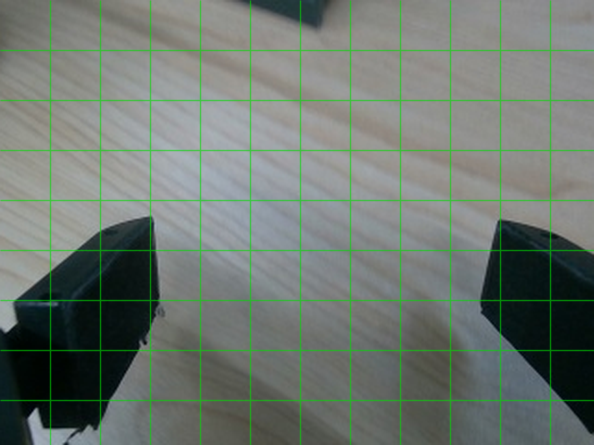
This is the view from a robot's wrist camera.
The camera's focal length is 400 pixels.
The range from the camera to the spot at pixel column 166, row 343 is 10.7 cm.
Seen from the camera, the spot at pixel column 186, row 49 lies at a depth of 16.8 cm.
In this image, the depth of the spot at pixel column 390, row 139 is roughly 14.5 cm.
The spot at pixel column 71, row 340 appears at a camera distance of 6.0 cm.
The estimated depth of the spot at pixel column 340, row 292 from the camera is 11.6 cm.
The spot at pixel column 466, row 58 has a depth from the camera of 16.8 cm.
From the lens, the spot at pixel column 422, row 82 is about 16.0 cm away.
